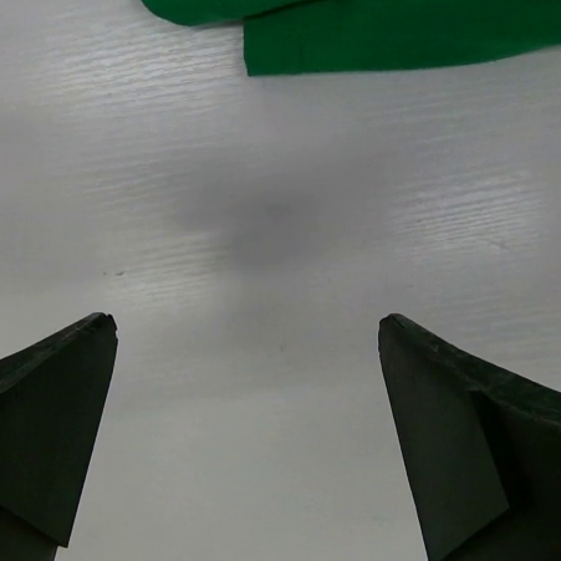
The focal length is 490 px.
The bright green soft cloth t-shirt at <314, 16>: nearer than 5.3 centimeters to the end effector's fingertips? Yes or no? No.
